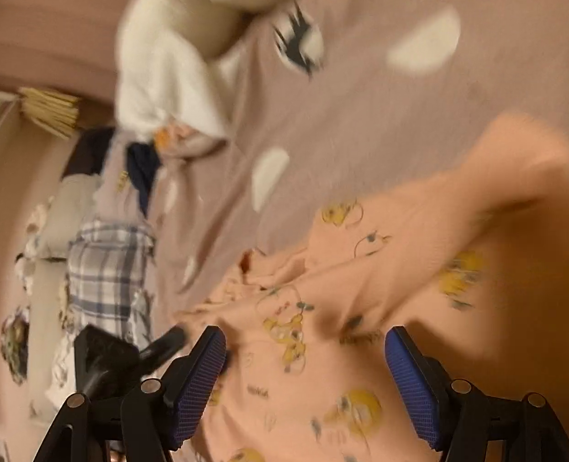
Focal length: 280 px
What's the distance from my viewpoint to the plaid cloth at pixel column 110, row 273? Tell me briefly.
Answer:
The camera is separated from the plaid cloth at pixel column 110, row 273 by 72.0 centimetres.
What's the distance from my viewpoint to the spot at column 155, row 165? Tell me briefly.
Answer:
The camera is separated from the spot at column 155, row 165 by 56.6 centimetres.
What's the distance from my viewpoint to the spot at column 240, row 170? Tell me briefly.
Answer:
The camera is separated from the spot at column 240, row 170 by 31.8 centimetres.
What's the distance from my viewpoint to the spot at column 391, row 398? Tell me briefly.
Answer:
The camera is separated from the spot at column 391, row 398 by 10.9 centimetres.
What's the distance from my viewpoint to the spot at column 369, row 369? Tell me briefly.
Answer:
The camera is separated from the spot at column 369, row 369 by 12.5 centimetres.
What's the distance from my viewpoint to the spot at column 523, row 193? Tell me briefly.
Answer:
The camera is separated from the spot at column 523, row 193 by 8.6 centimetres.
